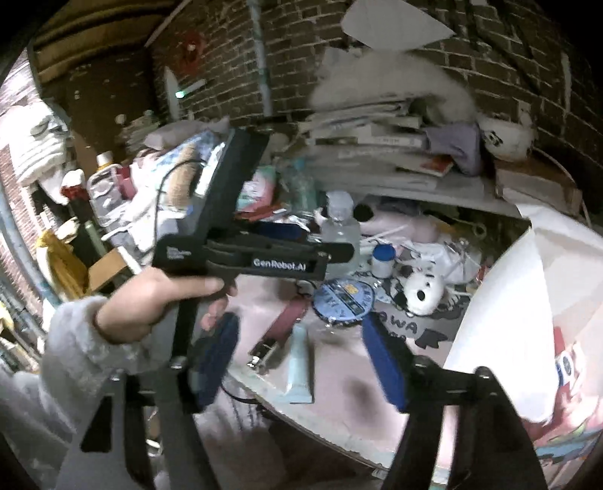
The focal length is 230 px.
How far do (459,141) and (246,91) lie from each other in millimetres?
848

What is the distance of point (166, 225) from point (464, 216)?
44.1 cm

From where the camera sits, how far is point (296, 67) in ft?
1.949

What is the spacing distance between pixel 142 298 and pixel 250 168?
12.6 cm

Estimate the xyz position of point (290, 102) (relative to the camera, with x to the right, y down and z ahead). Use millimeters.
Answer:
(-41, -545, 696)

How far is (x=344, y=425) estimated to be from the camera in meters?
0.153

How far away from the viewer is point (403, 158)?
32.8 cm

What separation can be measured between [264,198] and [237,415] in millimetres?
448

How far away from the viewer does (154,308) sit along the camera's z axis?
0.482 ft

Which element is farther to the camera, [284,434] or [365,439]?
[284,434]

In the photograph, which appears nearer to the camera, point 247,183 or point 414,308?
point 414,308

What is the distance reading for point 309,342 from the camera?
226 millimetres

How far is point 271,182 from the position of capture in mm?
423

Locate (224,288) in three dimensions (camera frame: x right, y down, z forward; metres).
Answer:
(-0.058, 0.025, 0.166)

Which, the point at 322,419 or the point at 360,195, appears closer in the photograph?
the point at 322,419

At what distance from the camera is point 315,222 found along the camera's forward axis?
0.399 metres

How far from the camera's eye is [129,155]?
1.094m

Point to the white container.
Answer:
[528, 302]
